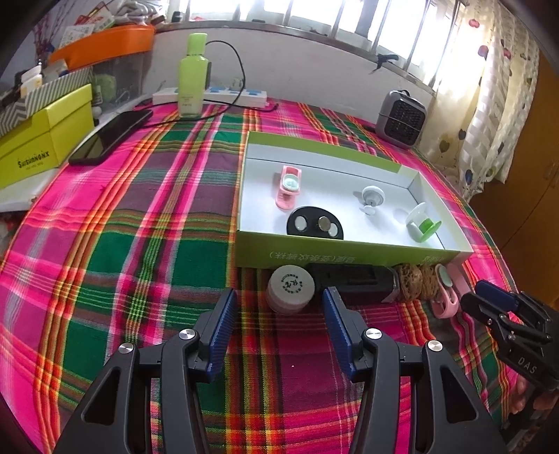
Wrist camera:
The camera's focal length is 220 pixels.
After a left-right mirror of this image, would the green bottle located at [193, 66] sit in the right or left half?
right

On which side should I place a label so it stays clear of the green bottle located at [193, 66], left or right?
right

